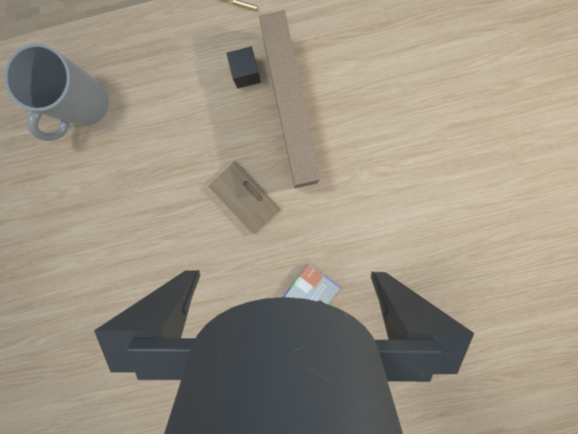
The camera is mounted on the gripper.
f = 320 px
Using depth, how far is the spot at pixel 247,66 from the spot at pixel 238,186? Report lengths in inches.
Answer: 5.8
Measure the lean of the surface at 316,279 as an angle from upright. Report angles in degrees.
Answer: 89
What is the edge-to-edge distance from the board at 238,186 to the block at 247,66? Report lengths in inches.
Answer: 3.8
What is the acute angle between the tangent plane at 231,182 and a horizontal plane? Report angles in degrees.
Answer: 0
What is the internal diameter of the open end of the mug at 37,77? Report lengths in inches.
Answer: 2.6
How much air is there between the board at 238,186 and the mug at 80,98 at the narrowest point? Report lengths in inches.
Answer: 6.7
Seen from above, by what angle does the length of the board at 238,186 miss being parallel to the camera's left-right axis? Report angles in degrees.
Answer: 47
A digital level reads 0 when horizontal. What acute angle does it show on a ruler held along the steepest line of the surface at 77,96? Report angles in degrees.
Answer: 89
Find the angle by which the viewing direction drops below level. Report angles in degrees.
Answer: 88
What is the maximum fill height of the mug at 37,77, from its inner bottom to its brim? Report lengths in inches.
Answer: 3.0
